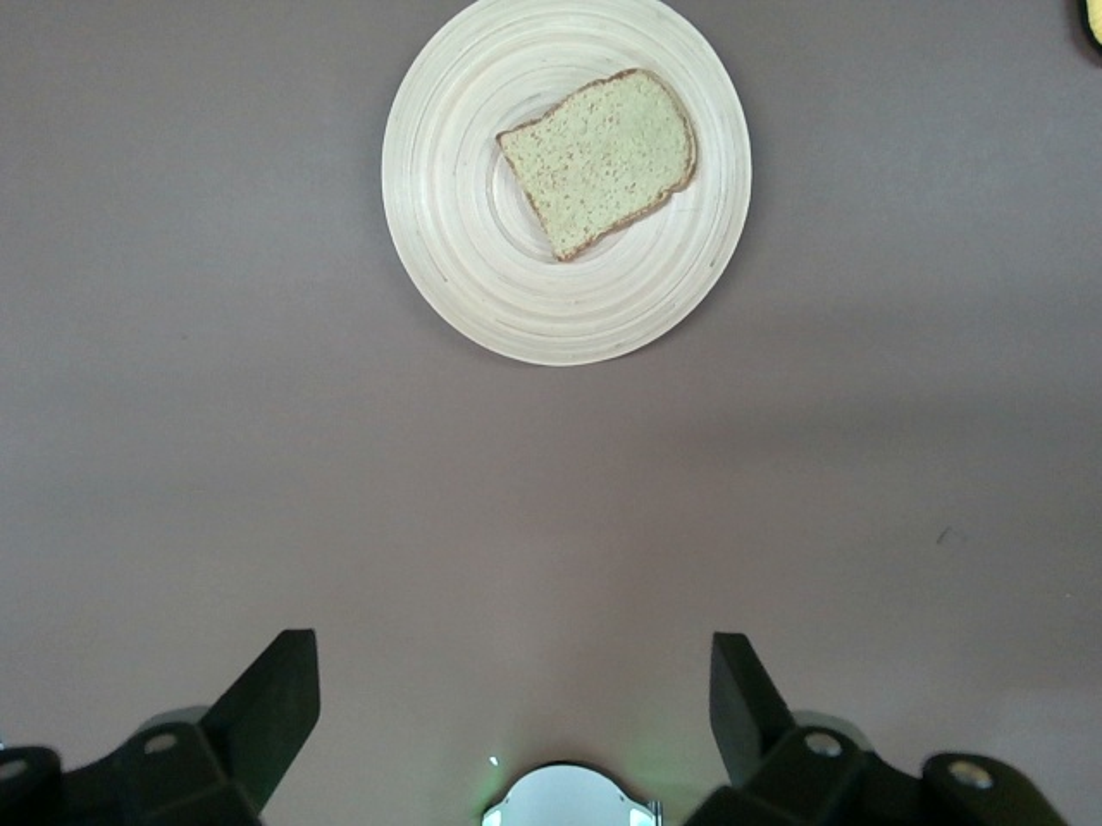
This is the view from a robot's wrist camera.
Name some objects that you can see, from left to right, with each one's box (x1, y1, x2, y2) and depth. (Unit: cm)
- white round plate: [382, 0, 751, 365]; 58.2 cm
- bread slice: [498, 69, 696, 262]; 54.8 cm

